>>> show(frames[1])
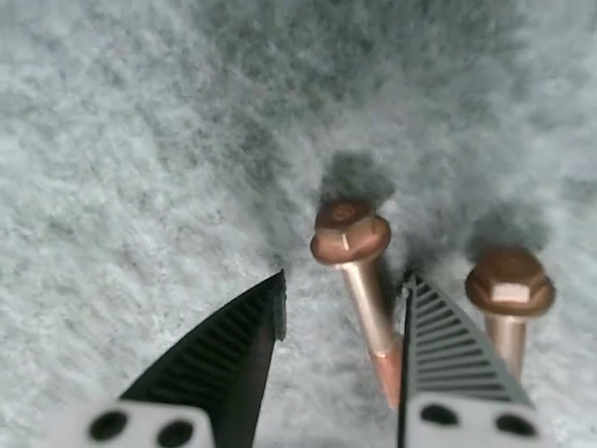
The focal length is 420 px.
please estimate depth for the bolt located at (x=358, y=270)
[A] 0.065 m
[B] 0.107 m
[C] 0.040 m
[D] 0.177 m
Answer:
B
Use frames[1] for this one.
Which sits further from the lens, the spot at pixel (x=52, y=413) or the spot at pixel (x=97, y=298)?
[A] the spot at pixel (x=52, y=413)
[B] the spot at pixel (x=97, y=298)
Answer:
A
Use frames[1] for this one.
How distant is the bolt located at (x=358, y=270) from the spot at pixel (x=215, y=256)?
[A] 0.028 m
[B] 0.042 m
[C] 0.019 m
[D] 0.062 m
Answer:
B
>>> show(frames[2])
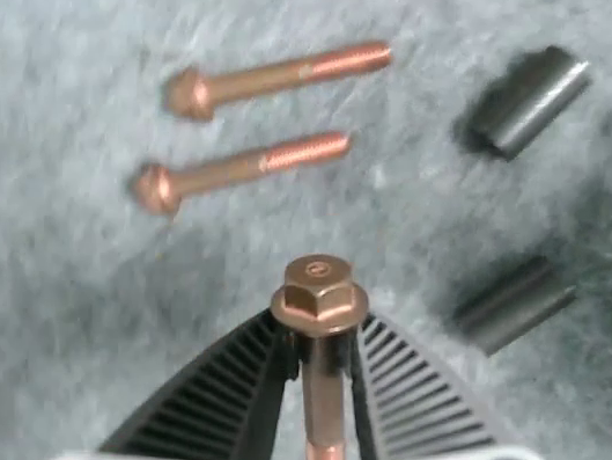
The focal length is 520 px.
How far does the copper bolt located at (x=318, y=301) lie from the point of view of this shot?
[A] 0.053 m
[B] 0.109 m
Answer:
B
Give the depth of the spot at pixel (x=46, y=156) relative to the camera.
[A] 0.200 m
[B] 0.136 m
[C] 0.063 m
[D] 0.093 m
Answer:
A
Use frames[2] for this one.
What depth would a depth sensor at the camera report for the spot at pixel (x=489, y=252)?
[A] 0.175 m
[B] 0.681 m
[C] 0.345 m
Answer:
A
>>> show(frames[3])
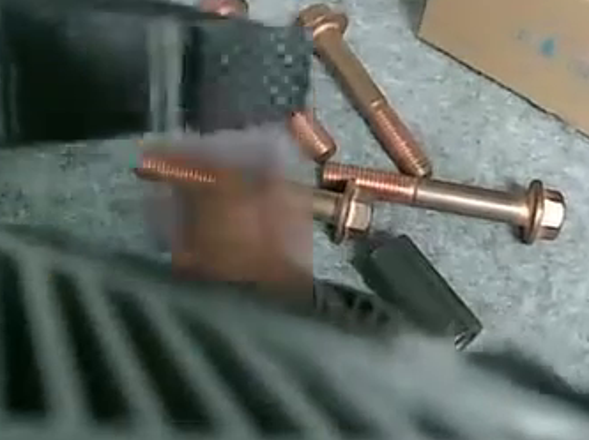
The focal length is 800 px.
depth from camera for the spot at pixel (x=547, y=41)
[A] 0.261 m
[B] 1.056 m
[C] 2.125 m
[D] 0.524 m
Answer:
A
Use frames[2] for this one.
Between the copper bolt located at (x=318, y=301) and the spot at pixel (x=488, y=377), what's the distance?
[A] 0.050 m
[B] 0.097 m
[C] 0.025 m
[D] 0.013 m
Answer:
B
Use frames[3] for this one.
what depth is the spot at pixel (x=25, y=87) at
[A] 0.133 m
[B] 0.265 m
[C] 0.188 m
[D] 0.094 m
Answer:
D
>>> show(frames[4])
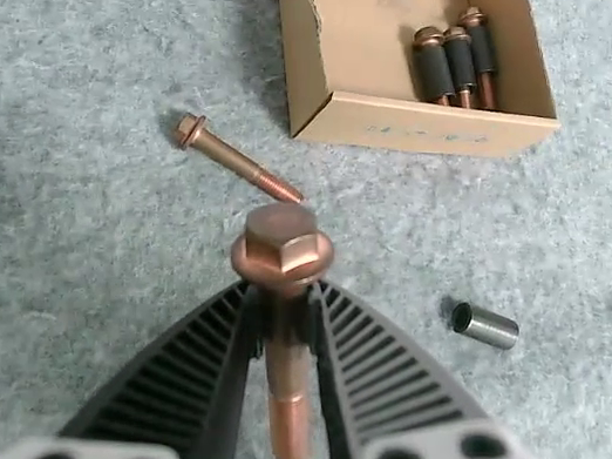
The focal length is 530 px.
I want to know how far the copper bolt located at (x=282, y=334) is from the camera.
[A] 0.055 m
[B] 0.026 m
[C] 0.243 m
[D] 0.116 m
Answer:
D
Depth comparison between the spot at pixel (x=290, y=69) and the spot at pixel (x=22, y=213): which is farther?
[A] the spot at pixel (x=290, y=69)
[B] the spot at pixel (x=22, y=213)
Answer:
A
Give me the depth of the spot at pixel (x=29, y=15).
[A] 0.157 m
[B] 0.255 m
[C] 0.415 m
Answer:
B
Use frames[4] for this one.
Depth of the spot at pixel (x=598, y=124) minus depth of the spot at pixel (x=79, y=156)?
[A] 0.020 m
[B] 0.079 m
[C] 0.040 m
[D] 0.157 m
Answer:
D
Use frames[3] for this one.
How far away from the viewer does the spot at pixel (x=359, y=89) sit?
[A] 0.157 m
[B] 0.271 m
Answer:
B
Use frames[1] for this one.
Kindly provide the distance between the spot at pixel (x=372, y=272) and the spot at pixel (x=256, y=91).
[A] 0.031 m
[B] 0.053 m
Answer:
B
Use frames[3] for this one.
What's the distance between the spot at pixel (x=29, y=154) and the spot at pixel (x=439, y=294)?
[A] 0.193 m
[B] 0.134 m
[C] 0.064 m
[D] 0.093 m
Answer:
B
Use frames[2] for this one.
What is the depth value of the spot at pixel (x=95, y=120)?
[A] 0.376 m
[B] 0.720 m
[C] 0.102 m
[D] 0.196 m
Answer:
D
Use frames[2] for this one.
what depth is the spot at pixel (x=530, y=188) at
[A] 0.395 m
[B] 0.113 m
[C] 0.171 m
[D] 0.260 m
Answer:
C
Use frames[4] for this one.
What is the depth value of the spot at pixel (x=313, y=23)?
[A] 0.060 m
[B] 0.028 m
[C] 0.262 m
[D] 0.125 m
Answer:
C
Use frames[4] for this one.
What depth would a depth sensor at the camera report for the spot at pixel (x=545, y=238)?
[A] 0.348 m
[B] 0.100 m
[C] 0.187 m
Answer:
A
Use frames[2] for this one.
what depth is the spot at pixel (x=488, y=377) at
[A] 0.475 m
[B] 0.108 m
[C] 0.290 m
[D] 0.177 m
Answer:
D
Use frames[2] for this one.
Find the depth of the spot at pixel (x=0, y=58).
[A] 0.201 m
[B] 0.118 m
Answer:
A
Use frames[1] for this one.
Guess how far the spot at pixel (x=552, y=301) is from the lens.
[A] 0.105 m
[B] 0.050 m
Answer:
A
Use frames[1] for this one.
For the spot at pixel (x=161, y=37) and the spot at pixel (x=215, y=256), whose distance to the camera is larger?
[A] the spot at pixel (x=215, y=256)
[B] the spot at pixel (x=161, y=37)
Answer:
A
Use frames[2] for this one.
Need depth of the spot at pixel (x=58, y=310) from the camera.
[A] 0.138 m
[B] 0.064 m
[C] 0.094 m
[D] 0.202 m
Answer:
D
